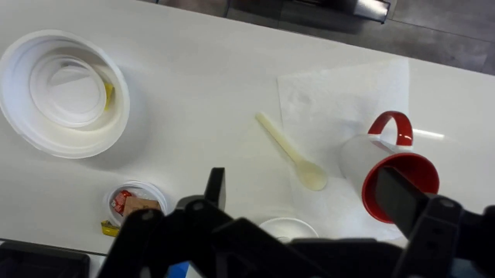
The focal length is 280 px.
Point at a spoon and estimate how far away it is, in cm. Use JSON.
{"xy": [292, 152], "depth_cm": 41.9}
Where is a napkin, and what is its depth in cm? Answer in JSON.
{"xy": [333, 90], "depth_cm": 39.1}
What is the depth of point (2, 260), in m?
0.454
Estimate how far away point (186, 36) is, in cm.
37.2
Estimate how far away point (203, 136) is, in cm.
41.4
